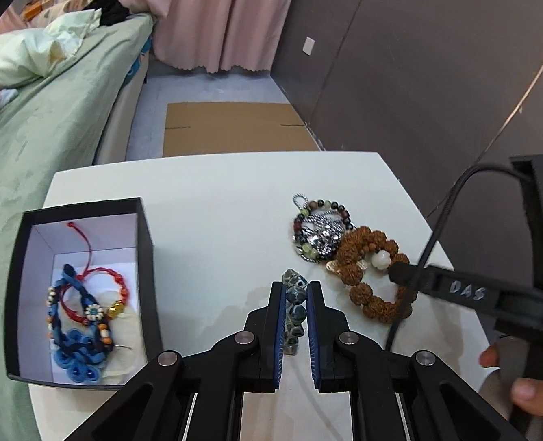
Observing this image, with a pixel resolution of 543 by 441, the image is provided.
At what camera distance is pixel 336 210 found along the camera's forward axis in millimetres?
244

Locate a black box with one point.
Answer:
(146, 235)

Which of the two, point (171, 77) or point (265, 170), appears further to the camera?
point (171, 77)

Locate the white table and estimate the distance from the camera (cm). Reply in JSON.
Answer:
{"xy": [219, 227], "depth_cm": 21.5}

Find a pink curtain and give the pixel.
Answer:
(219,3)

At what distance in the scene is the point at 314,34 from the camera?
38.25 inches

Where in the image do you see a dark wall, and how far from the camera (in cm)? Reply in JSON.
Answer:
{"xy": [435, 64], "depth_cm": 47.9}

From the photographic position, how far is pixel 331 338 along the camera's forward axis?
3.01 inches

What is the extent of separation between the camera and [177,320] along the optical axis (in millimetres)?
160

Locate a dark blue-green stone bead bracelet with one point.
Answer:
[294, 308]

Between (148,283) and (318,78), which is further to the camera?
(318,78)

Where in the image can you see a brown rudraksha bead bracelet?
[374,275]

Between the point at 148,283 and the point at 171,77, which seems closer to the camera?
the point at 148,283

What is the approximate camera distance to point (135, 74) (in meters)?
0.762

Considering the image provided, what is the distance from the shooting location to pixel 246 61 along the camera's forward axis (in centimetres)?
134.1

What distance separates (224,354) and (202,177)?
0.204m

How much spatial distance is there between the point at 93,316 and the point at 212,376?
0.417 ft

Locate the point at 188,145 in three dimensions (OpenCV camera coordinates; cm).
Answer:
(-33.4, -29.6, 92.9)

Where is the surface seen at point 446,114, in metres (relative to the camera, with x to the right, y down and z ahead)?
(0.450, -0.283, 0.492)

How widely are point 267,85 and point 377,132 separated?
944mm

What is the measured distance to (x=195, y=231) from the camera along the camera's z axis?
0.208 meters

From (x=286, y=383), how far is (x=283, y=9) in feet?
5.395

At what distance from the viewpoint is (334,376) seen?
0.061 meters
